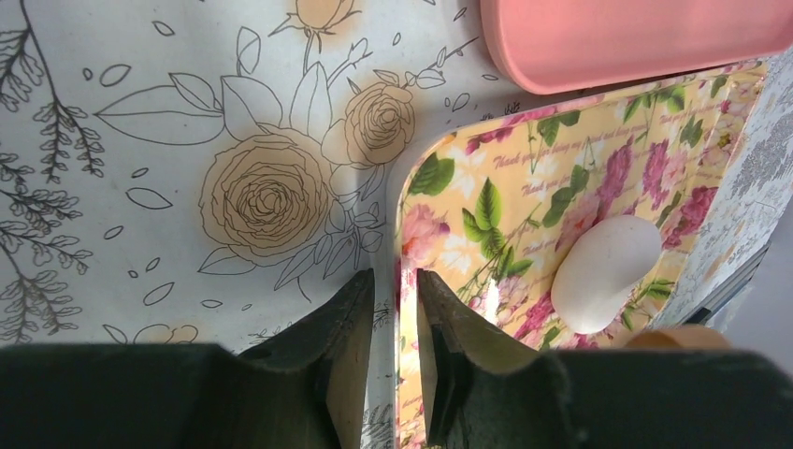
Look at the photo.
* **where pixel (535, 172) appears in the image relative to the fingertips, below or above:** above
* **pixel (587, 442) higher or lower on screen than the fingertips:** lower
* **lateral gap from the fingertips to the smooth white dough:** 12.0 cm right
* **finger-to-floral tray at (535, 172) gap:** 8.3 cm
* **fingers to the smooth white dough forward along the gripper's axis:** 4.8 cm
